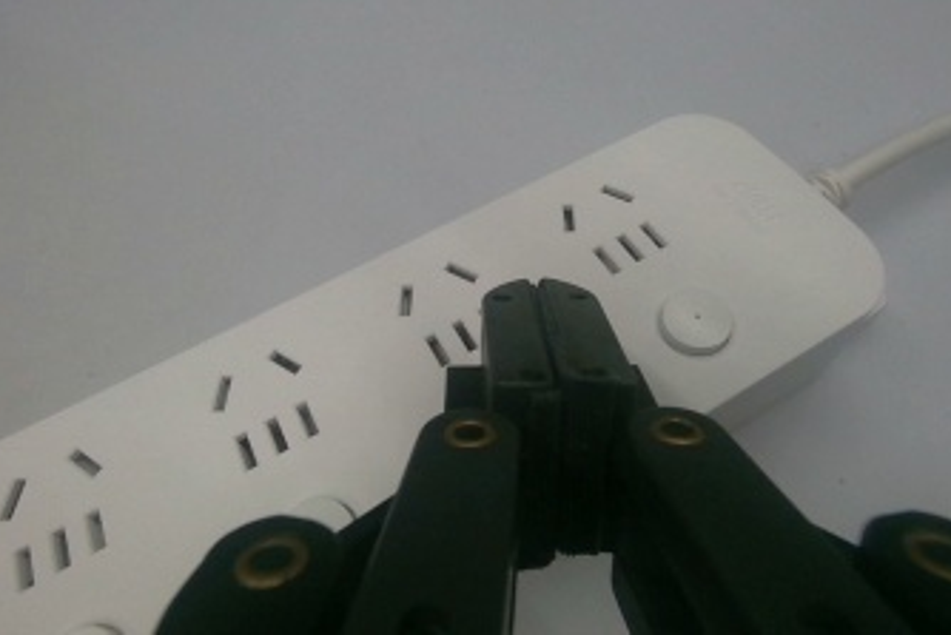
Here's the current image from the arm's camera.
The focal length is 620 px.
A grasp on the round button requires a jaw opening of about 14 mm.
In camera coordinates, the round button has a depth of 125 mm.
